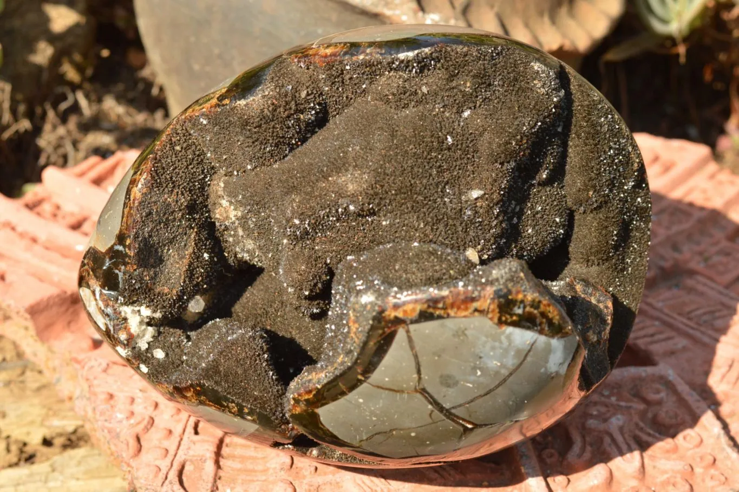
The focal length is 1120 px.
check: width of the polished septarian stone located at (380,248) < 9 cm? Nope.
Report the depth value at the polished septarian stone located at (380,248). 0.378 m.
